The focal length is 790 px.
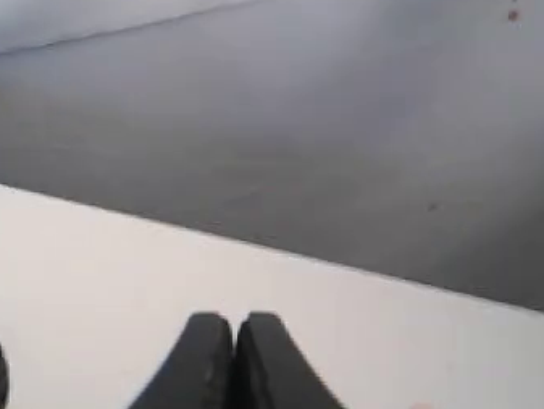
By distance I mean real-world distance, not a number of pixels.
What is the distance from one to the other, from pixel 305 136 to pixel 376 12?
17.4 centimetres

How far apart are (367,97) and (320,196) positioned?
0.492 ft

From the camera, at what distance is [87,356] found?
0.562m

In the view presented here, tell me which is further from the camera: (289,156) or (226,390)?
(289,156)

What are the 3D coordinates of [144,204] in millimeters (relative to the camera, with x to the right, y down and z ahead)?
(-169, 0, 1046)

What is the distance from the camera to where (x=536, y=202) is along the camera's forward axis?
37.38 inches

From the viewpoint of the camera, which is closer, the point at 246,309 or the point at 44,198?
the point at 246,309

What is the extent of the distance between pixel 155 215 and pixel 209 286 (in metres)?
0.434

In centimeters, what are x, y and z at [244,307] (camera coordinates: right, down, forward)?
(-2.2, 8.1, 62.5)

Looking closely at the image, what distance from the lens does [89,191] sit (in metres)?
1.049

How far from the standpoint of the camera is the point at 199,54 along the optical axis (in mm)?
903

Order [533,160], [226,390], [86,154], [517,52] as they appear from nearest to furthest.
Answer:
[226,390] < [517,52] < [533,160] < [86,154]

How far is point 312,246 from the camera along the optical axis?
3.432 feet

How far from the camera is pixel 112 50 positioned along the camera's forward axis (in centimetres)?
91.8

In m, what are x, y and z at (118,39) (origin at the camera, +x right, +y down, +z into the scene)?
(-0.177, -0.191, 0.908)

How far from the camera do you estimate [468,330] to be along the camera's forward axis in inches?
25.37

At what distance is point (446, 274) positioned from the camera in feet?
3.388

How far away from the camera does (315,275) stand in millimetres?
667

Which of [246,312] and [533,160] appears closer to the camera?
[246,312]

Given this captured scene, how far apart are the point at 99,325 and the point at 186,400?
515 millimetres

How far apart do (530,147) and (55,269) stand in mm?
552

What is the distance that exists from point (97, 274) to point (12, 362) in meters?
0.107

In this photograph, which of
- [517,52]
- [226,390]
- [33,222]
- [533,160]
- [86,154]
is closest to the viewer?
[226,390]
